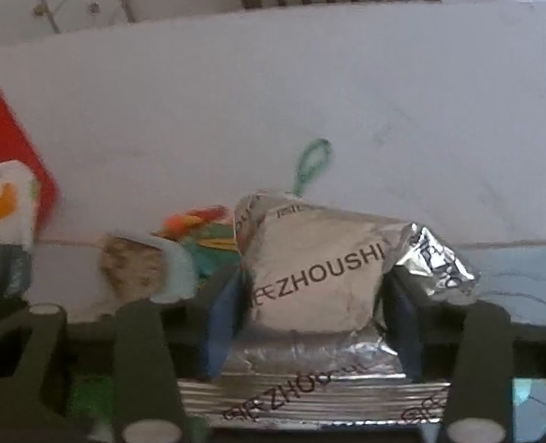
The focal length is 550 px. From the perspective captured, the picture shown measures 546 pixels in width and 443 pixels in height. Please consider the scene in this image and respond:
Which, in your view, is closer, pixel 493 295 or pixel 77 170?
pixel 493 295

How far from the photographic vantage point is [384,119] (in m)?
0.386

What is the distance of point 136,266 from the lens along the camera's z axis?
0.958 feet

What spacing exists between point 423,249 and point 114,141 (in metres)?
0.355

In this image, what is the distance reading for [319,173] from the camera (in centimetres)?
36.6

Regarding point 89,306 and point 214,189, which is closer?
point 89,306

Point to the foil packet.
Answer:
[319, 278]

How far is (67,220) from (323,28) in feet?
0.933

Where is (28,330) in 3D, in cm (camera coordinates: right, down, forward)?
(-4.2, 2.0, 8.7)

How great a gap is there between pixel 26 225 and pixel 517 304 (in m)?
0.238

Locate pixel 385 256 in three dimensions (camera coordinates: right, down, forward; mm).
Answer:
(28, 9, 135)

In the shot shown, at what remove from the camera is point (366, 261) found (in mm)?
135

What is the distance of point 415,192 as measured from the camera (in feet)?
1.106

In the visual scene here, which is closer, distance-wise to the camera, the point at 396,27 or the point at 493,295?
the point at 493,295

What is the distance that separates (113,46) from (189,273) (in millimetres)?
371

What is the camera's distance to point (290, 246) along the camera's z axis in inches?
5.58

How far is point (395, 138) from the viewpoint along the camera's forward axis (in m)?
0.372

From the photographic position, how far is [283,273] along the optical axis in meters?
0.137
